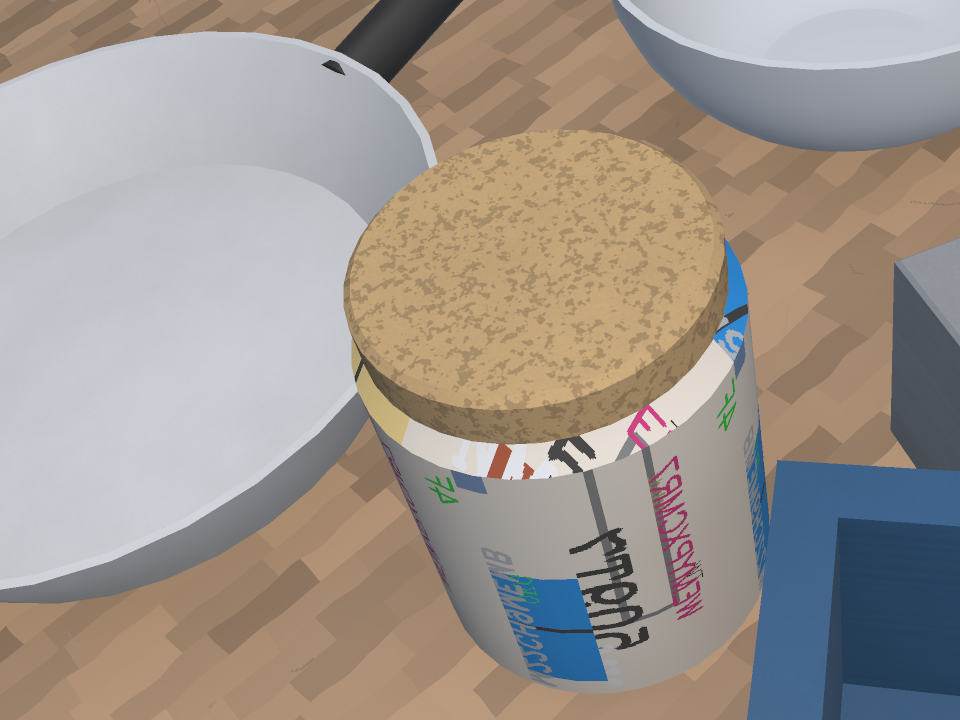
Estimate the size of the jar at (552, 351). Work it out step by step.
Actual size ~ 13.8 cm
Edge pixels: (523, 133), (599, 692)
Size in the image = sqrt((599 - 523)**2 + (692 - 133)**2) = 564 px
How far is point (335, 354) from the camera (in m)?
0.434
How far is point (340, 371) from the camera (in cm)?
42.9
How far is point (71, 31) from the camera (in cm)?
60.7
